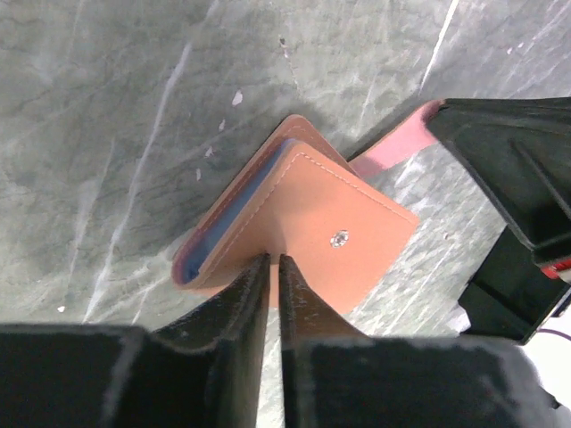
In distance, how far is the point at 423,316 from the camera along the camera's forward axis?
395mm

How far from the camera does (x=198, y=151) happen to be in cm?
13.2

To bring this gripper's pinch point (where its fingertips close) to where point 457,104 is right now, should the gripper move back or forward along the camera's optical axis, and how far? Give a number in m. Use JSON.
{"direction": "forward", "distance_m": 0.025}

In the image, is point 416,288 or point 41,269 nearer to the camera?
point 41,269

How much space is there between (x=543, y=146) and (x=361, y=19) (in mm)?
95

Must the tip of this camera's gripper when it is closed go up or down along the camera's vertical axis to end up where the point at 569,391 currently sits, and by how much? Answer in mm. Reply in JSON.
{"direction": "down", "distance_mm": 318}

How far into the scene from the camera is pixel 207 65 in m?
0.12

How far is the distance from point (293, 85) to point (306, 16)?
0.075 feet

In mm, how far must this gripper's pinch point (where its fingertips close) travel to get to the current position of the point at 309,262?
21

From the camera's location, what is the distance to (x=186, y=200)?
140mm

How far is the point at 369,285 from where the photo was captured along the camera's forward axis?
0.20 metres

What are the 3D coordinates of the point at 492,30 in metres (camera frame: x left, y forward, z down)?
(-0.105, 0.194, -0.093)

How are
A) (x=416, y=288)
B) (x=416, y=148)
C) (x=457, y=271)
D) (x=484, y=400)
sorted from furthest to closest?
(x=457, y=271) > (x=416, y=288) > (x=416, y=148) > (x=484, y=400)

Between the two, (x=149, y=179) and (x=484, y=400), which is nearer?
(x=484, y=400)

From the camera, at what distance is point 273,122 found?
0.14 meters

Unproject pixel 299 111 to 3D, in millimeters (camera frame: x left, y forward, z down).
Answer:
(-5, 148, -40)

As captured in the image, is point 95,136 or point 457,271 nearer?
point 95,136

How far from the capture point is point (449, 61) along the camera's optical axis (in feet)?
0.61

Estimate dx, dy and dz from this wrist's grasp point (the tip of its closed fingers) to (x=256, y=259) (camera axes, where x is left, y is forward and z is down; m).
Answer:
(0.005, -0.013, -0.002)

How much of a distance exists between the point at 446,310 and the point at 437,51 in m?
0.34

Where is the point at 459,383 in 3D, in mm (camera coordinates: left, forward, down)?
(-14, 31, 14)

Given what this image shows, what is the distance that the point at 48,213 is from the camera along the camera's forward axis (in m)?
0.11

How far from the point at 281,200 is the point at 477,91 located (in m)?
0.15

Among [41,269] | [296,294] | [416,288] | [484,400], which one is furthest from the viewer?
[416,288]

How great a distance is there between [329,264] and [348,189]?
39 mm

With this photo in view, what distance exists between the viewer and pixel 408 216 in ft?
0.61

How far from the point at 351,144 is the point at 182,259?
91mm
